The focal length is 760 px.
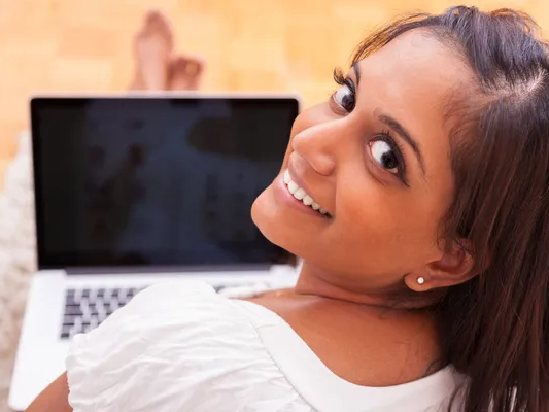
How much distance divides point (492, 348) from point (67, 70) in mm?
1675

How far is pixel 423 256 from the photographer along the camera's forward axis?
67 cm

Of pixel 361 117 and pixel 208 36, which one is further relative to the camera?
pixel 208 36

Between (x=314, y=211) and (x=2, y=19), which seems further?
(x=2, y=19)

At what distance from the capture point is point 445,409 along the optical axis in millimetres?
715

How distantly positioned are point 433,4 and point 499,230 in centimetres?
204

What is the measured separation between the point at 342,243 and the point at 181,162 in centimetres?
60

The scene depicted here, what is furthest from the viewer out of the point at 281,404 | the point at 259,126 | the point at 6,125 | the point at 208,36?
the point at 208,36

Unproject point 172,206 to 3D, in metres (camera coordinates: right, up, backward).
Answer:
(-0.17, 0.00, -1.25)

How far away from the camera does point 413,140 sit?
634 mm

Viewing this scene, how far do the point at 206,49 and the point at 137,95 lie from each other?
1054mm

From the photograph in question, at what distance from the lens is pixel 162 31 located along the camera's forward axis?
5.90ft

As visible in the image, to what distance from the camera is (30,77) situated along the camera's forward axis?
2.07 meters

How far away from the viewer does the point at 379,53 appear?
0.70 m

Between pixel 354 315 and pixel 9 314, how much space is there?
96 centimetres

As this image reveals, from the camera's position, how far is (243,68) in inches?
84.6

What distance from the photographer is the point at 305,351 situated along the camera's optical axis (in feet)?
2.13

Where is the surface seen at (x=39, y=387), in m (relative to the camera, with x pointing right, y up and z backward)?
(-0.34, -0.27, -1.12)

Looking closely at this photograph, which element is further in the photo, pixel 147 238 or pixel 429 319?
pixel 147 238

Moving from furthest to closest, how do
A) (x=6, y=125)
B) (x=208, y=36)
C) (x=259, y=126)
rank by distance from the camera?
(x=208, y=36)
(x=6, y=125)
(x=259, y=126)

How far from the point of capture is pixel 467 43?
65 cm

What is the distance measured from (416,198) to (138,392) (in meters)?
0.29

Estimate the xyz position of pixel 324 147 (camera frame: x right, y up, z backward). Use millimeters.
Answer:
(45, 52, -674)
